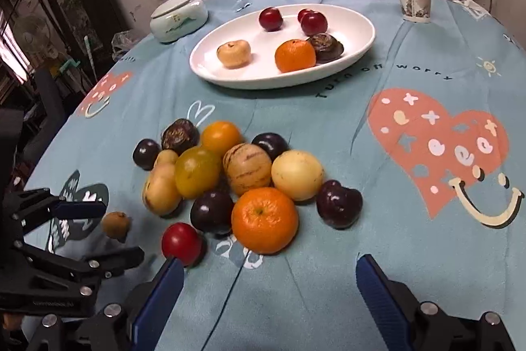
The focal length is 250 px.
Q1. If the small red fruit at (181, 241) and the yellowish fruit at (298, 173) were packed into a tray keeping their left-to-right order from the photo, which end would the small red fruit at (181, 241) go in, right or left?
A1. Left.

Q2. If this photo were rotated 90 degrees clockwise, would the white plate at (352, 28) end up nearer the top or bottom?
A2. Bottom.

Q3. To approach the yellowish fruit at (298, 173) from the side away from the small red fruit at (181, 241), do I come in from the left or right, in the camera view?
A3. Right.

